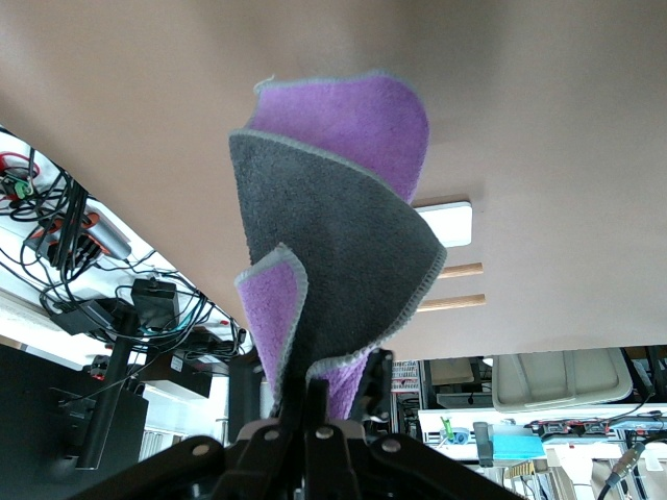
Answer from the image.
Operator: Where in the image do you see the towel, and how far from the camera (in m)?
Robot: [334, 229], 0.180 m
